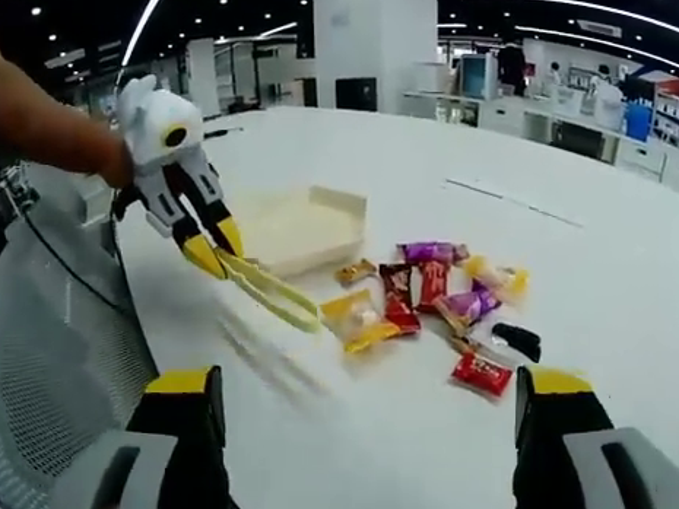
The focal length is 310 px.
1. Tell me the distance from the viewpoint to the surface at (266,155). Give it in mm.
That's 822 millimetres.
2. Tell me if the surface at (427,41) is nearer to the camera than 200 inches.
yep
